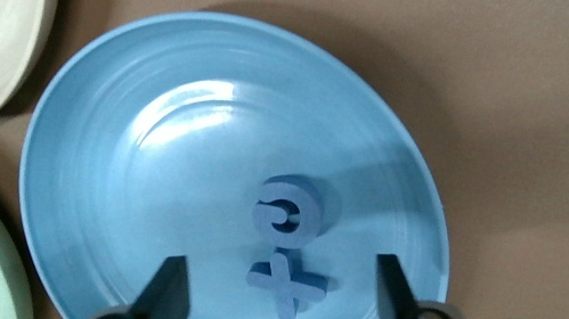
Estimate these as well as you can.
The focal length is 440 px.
Decreasing the gripper's distance from the blue plate at 148,178 requires a lateral move to the left.
To place the blue plate at 148,178 at the round letter, the robot would have to move it horizontally to the right in the image.
The vertical direction in the image that takes the gripper away from the round letter is down.
